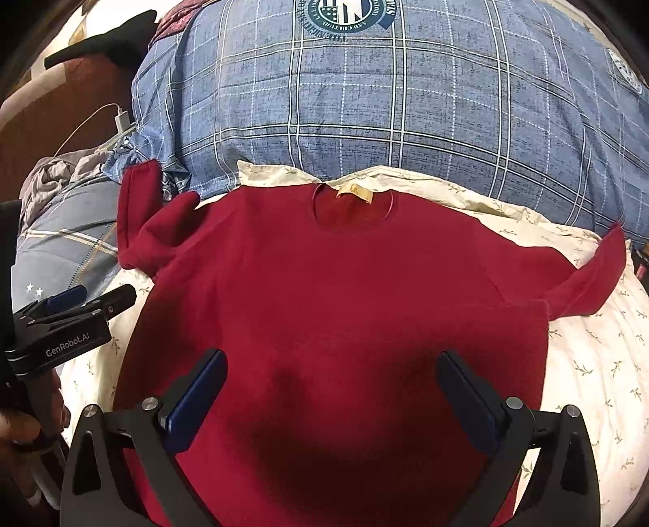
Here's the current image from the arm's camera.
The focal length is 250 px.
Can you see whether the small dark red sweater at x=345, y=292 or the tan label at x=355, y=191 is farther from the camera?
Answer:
The tan label is the more distant one.
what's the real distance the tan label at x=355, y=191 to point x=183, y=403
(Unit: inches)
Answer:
My estimate is 11.1 inches.
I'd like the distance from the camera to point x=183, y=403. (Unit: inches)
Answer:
I'd say 2.7 inches.
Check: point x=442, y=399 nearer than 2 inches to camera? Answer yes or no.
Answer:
no
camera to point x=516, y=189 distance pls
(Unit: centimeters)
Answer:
Looks like 26.7 centimeters.
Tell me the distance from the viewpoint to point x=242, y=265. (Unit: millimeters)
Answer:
The depth is 230 millimeters.
